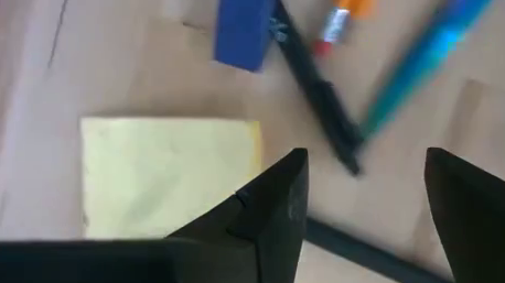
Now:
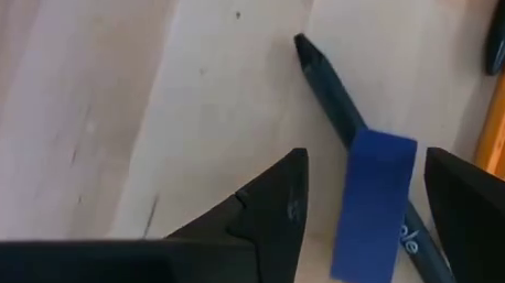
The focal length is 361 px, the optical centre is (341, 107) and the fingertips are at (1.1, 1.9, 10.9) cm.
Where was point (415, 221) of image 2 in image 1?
[281, 15]
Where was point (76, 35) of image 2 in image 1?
out of view
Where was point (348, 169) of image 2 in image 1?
out of view
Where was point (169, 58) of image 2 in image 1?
out of view
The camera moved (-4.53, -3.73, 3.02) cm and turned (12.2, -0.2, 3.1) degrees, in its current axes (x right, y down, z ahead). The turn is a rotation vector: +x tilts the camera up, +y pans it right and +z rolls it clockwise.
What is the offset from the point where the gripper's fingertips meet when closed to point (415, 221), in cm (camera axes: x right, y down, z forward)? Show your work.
Same point in image 1: (281, 15)
Lens distortion: small
With the camera's turn undone = (281, 15) rotated by (-12.2, 0.2, -3.1) degrees = (281, 97)
Parallax in x = 281 - 415 = -134 px
Pixels from centre = 281 - 341 = -60 px
Depth = (focal length * move right - pixels from centre * move ahead) / parallax = (361 * (-4.53) - (-60) * 3.02) / (-134) = (-1635.33 - (-181.2)) / (-134) = -1454.13 / (-134) = 10.9 cm
Right of the camera = (x - centre x) * depth / focal length = (415 - 341) * 10.9 / 361 = 2.2 cm
Down from the camera = (y - centre y) * depth / focal length = (221 - 107) * 10.9 / 361 = 3.4 cm
From the fingertips = (right, down, depth) - fingertips = (2.2, 3.4, 10.9) - (1.1, 1.9, 10.9) = (1.1, 1.5, 0.0) cm
Between the fingers? maybe
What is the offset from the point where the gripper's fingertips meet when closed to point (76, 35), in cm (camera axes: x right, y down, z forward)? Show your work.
Same point in image 1: out of view, so can't triangulate
Depth by eye: about 11.7 cm
Right of the camera = (x - centre x) * depth / focal length = (76 - 341) * 11.7 / 361 = -8.6 cm
Down from the camera = (y - centre y) * depth / focal length = (35 - 107) * 11.7 / 361 = -2.3 cm
From the fingertips = (right, down, depth) - fingertips = (-8.6, -2.3, 11.7) - (1.1, 1.9, 10.9) = (-9.7, -4.2, 0.8) cm
Between the fingers? no
